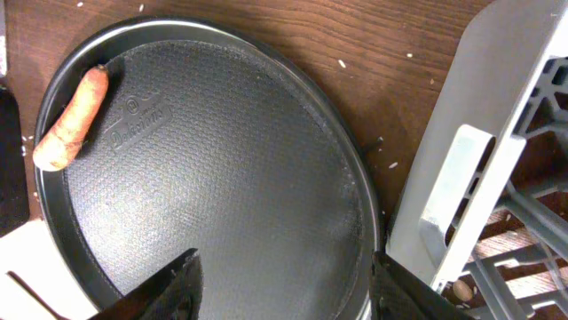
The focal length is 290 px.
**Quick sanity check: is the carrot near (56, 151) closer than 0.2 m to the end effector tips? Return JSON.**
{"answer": false}

